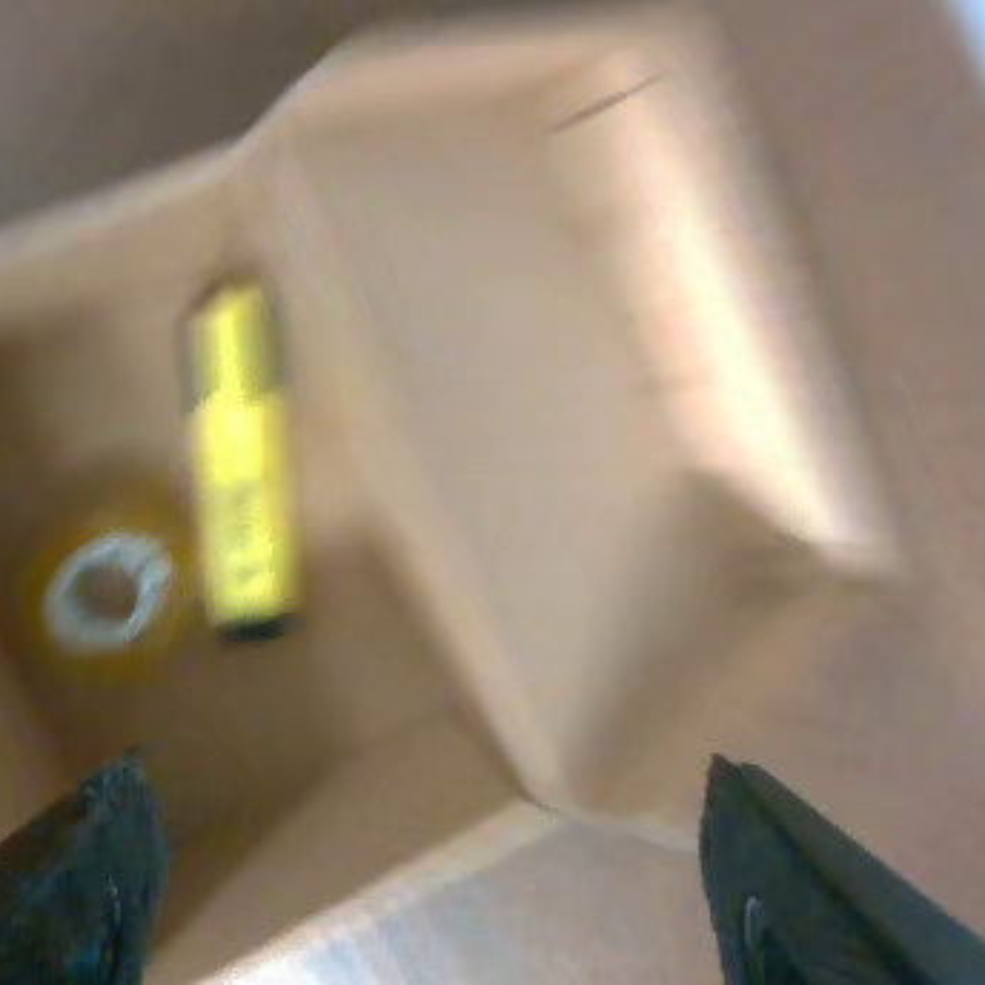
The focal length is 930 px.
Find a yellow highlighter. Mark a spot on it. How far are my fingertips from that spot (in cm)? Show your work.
Where the fingertips would meet: pixel (433, 807), depth ≈ 9.5 cm
Yellow highlighter: pixel (230, 353), depth ≈ 32.6 cm
Forward = object depth − fingertip depth = 32.6 − 9.5 = 23.1 cm
Right of the fingertips ≈ -7.2 cm
Down from the fingertips ≈ -7.4 cm
Straight-line distance = √(forward² + right² + down²) = √(23.1² + (-7.2)² + (-7.4)²) = 25.3 cm
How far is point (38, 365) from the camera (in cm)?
31.8
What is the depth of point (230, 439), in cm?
32.4
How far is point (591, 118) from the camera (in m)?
0.310
